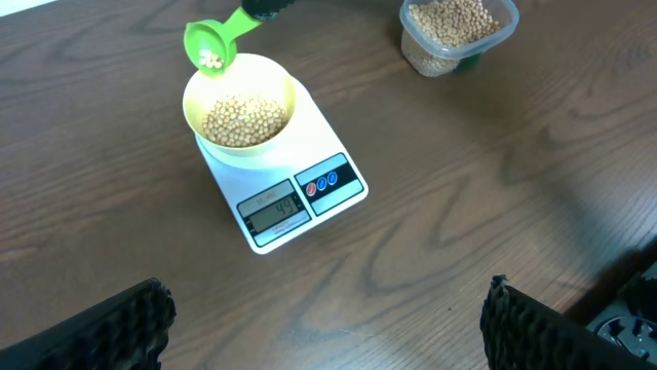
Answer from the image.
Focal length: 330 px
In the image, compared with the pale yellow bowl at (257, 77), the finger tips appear lower.
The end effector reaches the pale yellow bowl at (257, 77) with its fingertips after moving 8.5 cm to the left, 1.5 cm up and 32.9 cm forward.
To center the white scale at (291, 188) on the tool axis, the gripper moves 4.6 cm to the left and 9.8 cm down.
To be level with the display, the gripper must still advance 25.3 cm.
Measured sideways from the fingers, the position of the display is 5.7 cm to the left.
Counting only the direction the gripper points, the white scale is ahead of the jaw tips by 27.0 cm.
